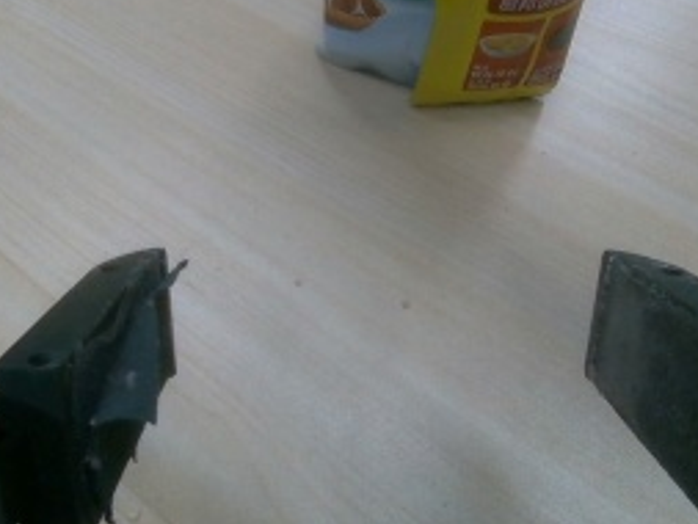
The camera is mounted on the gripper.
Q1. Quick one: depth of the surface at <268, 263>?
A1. about 0.151m

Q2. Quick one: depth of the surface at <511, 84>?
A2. about 0.170m

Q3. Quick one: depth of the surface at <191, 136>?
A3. about 0.172m

